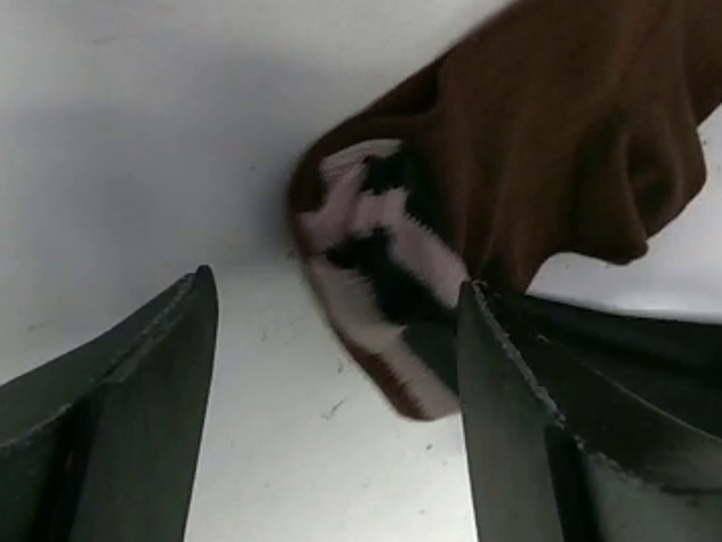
**Question:** Under 6cm from my fingertips to the brown sock? True or false?
**Answer:** false

